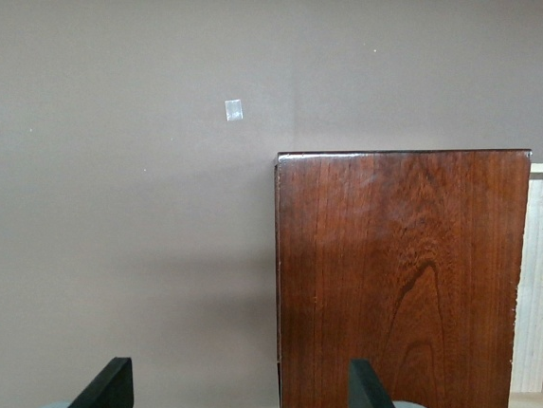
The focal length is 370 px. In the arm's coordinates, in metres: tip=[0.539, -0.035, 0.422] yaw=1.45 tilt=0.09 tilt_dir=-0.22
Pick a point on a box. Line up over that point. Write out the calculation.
Box: at (399, 295)
Spot straight below the gripper: (260, 222)
Offset right in the image ≈ 0.150 m
Offset up in the image ≈ -0.048 m
Image right, in the arm's axes = (cos(yaw), sin(yaw)) = (cos(1.45), sin(1.45)) = (0.121, 0.993)
Image up, in the arm's axes = (-sin(yaw), cos(yaw)) = (-0.993, 0.121)
Move = offset right × image right + offset up × image up = 0.150 × (0.121, 0.993) + (-0.048) × (-0.993, 0.121) = (0.066, 0.143) m
New position = tip + move = (0.539, -0.035) + (0.066, 0.143) = (0.605, 0.108) m
Length of the move = √(0.066² + 0.143²) = 0.157 m
Lined up to begin with (within 0.02 m)? 0.157 ≥ 0.02, so no
